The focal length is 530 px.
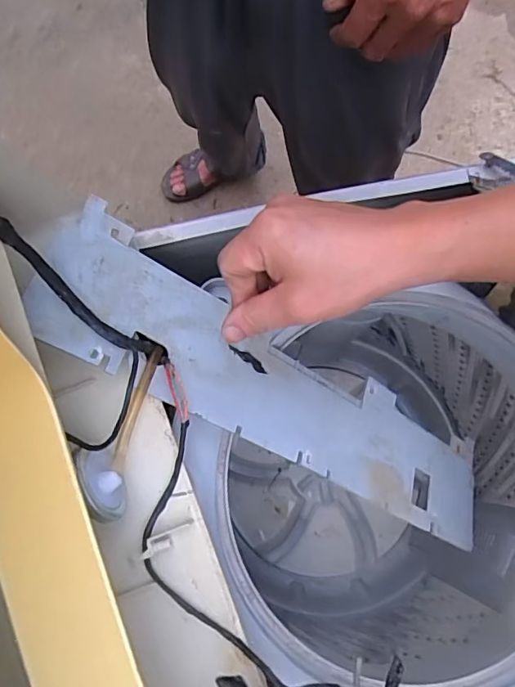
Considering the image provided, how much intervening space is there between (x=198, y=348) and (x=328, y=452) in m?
0.152

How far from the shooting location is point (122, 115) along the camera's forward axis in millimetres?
1410

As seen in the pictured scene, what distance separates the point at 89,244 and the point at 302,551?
62.5 centimetres

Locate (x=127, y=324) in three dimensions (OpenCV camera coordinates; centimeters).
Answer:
(-9.8, -1.5, 40.4)

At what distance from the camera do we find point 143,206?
130.5cm

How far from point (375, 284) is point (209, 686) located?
1.000ft

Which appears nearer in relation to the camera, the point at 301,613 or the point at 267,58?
the point at 267,58

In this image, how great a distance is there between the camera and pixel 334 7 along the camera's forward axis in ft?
1.386

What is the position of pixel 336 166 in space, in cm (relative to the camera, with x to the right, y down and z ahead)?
(10.3, -23.1, 69.8)

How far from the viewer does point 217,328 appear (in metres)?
0.442

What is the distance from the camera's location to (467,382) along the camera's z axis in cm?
80.6

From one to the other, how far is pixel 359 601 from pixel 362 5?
74.0 centimetres

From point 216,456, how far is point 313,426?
9.0 centimetres

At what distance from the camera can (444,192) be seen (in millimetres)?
488

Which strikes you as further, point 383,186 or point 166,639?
point 383,186

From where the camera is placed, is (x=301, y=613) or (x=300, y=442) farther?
(x=301, y=613)

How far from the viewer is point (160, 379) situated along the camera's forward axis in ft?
1.330

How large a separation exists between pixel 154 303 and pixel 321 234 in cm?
16.9

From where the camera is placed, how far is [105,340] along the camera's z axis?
0.386m

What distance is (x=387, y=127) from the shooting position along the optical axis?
0.596 meters

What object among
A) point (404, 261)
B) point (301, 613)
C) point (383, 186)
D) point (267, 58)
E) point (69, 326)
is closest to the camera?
point (404, 261)

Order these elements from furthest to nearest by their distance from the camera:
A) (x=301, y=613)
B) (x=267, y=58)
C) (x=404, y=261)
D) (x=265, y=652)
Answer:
(x=301, y=613)
(x=267, y=58)
(x=265, y=652)
(x=404, y=261)

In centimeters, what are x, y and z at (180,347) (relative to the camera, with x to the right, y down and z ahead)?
(-6.1, 0.4, 42.2)
